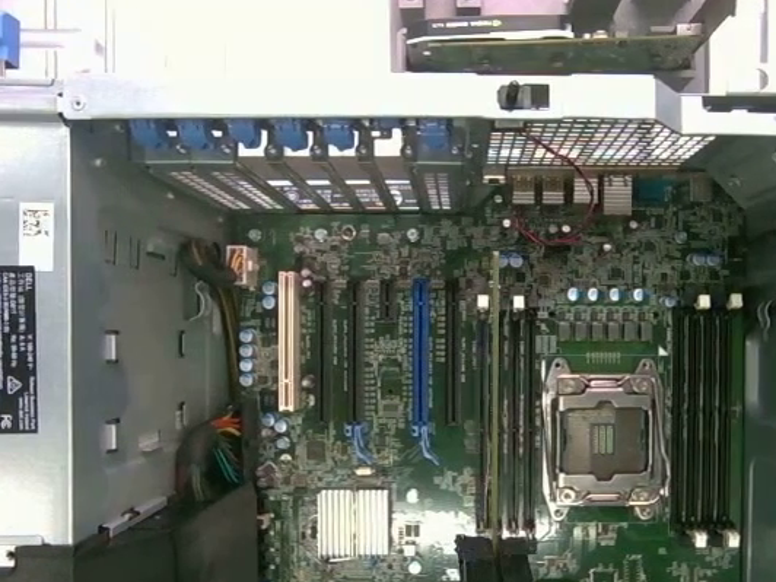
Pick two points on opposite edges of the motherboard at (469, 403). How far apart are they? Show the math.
Actual size: about 30.4 cm
Edges: (261, 407), (741, 399)
Size in the image = sqrt((741 - 261)^2 + (407 - 399)^2) = 480 px
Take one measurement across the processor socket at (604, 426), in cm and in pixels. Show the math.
Actual size: about 8.2 cm
Edges: (603, 375), (607, 505)
Size in the image = sqrt((607 - 603)^2 + (505 - 375)^2) = 130 px
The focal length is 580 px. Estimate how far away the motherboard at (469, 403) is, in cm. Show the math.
Depth = focal length * actual size / size in the image = 580 * 30.4 / 480 = 36.7 cm
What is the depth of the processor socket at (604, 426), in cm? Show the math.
Depth = focal length * actual size / size in the image = 580 * 8.2 / 130 = 36.6 cm
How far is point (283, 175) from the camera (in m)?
0.281
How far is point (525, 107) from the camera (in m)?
0.214
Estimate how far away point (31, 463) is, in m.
0.218
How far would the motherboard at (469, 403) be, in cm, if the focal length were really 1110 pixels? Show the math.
Depth = focal length * actual size / size in the image = 1110 * 30.4 / 480 = 70.3 cm
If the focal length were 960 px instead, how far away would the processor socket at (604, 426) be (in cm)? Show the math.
Depth = focal length * actual size / size in the image = 960 * 8.2 / 130 = 60.6 cm
